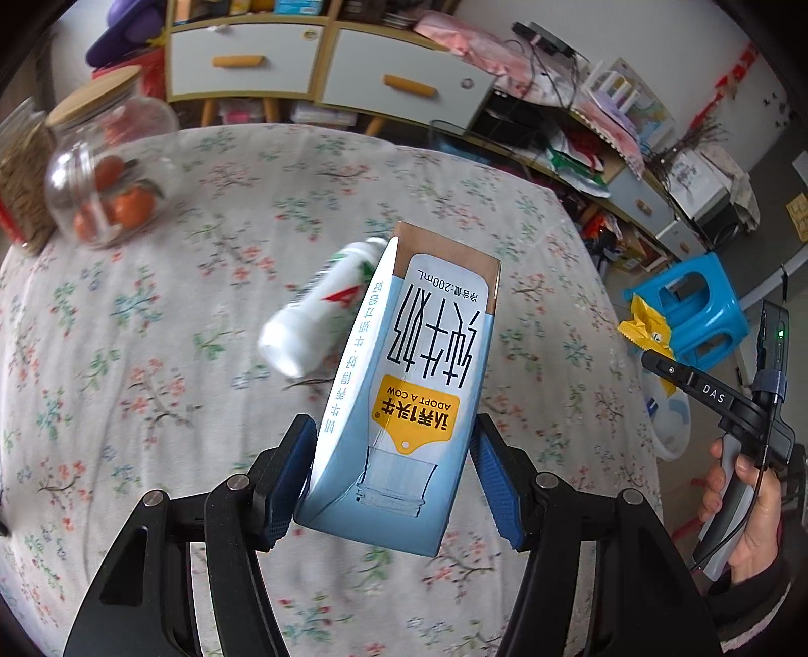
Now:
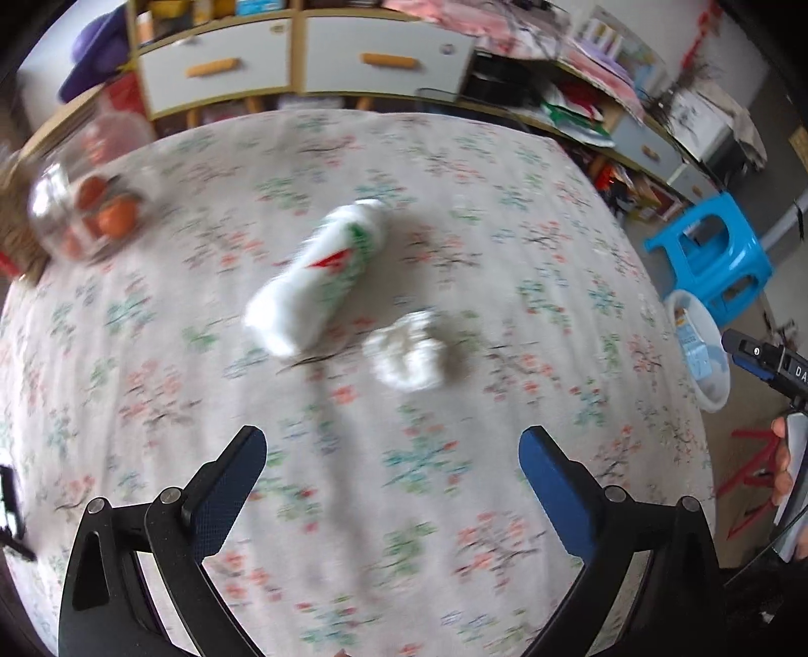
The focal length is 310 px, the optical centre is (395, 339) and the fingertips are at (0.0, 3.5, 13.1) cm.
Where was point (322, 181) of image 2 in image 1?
[336, 208]
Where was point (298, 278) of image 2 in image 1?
[313, 308]
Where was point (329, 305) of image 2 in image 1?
[336, 335]
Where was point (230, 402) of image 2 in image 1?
[234, 410]
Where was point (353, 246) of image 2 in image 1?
[362, 283]
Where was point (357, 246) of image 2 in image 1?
[365, 284]
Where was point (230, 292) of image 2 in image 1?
[240, 306]
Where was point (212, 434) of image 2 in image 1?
[213, 439]
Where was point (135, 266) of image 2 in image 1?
[145, 260]
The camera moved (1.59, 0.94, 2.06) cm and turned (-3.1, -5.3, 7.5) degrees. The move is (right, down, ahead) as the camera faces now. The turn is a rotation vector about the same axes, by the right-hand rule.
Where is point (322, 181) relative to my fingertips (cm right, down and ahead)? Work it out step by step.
Match in image 1: (336, 208)
Lens distortion: too large to triangulate
Depth ≈ 22.3 cm
Right of the camera ≈ -5.9 cm
Down from the camera ≈ -12.9 cm
Offset = (right, down, depth) − fingertips = (-5.9, -12.9, 22.3) − (0.0, 3.5, 13.1) = (-5.9, -16.4, 9.2) cm
Between the fingers? no
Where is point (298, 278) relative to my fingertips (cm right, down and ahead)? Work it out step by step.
Match in image 1: (313, 308)
Lens distortion: small
Corrected for the turn = (313, 308) rotated by (3.1, 5.3, -7.5) degrees = (338, 301)
Parallax in x = 338 − 298 = 40 px
Pixels from centre = 338 − 395 = -57 px
Depth = (focal length × move right − pixels from centre × move ahead) ÷ parallax = (310 × 1.59 − (-57) × 2.06) ÷ 40 = (492.9 − (-117.42)) ÷ 40 = 610.32 ÷ 40 = 15.3 cm
Right of the camera ≈ -5.0 cm
Down from the camera ≈ -3.2 cm
Offset = (right, down, depth) − fingertips = (-5.0, -3.2, 15.3) − (0.0, 3.5, 13.1) = (-5.0, -6.7, 2.2) cm
Between the fingers? no
